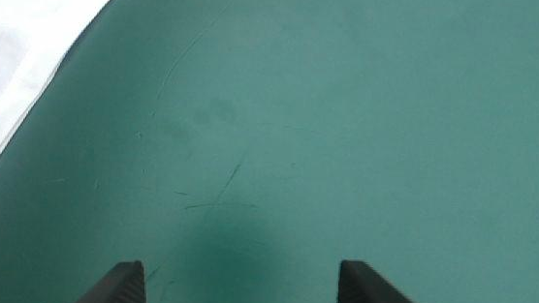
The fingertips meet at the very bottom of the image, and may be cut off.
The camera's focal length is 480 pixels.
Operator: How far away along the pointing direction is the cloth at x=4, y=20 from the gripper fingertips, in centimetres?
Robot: 23.7 cm.
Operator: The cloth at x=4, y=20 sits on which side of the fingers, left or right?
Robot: I'd say left.
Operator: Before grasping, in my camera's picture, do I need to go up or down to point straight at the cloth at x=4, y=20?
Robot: I'd say up.
